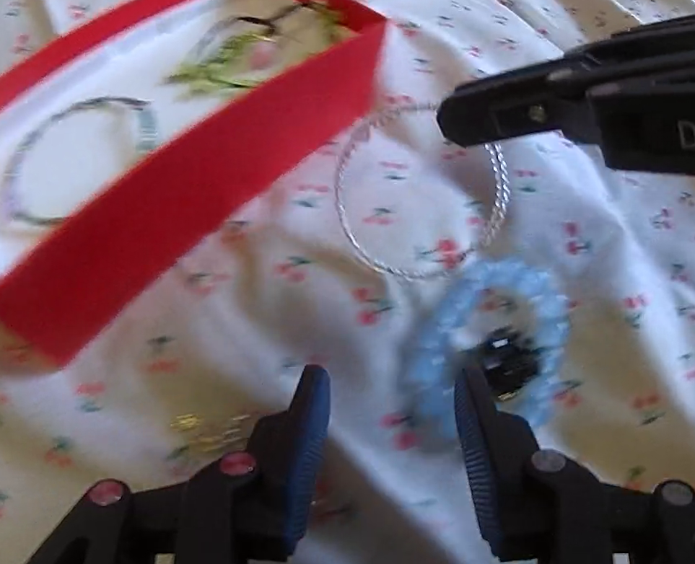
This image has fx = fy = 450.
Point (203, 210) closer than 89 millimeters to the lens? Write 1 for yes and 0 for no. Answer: 0
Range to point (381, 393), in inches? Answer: 5.6 inches.
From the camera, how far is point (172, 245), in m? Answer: 0.149 meters.
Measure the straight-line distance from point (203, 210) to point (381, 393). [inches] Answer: 3.5 inches.
